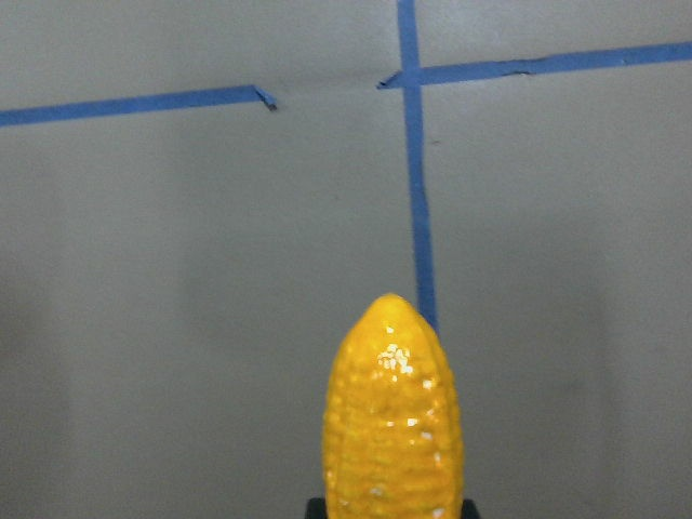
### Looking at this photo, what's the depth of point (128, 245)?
roughly 0.294 m

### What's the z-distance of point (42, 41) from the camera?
roughly 0.309 m

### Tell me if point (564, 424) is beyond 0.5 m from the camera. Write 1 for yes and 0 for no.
0

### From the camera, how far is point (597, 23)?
roughly 0.273 m

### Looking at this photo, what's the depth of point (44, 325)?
roughly 0.297 m

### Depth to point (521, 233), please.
roughly 0.270 m

